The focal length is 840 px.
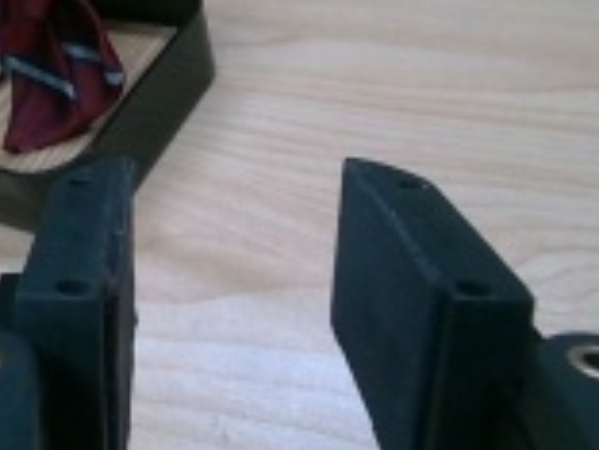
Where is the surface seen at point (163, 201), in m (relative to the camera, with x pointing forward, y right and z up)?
(0.255, -0.042, 0.007)

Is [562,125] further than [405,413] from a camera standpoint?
Yes

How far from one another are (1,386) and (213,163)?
20.0 cm

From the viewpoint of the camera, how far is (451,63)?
0.28 m

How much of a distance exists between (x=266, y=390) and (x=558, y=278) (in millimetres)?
78

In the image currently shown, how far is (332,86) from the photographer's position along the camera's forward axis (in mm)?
280

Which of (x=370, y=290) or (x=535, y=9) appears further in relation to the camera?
(x=535, y=9)

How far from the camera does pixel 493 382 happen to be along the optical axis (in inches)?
3.20

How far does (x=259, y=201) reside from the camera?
0.25 meters

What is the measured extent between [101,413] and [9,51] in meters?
0.24

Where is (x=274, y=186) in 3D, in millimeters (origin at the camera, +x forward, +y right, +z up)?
(253, -8, 12)

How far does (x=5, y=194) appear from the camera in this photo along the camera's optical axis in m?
0.24

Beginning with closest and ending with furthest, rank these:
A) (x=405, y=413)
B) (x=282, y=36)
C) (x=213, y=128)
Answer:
(x=405, y=413), (x=213, y=128), (x=282, y=36)

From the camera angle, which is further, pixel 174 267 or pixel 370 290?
pixel 174 267

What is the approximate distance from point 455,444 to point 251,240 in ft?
0.53

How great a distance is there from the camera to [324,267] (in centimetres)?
23.0

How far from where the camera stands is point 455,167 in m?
0.25

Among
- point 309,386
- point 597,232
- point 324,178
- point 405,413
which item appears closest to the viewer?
point 405,413

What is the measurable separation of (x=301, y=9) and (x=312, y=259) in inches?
4.64

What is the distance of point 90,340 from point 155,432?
5.39 inches

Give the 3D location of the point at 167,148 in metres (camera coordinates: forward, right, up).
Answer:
(0.270, -0.044, 0.025)

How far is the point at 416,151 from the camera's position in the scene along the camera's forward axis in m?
0.26

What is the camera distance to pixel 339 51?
11.47 inches
